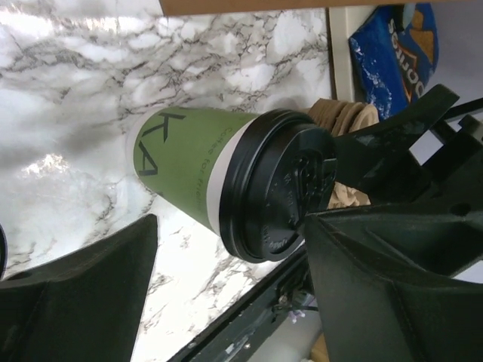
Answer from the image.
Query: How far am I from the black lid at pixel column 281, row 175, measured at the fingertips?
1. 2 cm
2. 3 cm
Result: 2. 3 cm
